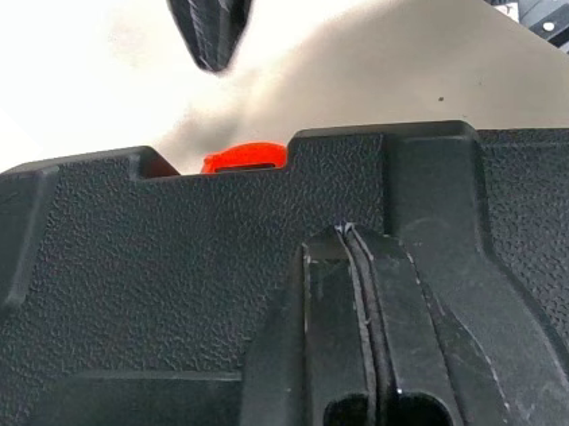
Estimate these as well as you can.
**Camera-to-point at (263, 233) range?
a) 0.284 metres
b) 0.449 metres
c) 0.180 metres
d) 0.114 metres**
d

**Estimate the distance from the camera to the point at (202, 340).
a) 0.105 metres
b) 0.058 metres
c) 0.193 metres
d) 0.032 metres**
a

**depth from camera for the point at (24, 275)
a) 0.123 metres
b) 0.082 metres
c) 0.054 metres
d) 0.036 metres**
a

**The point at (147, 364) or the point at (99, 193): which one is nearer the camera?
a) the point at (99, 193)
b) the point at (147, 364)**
b

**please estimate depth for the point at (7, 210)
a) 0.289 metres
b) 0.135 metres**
b

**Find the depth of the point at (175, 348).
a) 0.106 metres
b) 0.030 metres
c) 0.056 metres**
a

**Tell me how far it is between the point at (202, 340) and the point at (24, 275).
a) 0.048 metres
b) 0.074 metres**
a

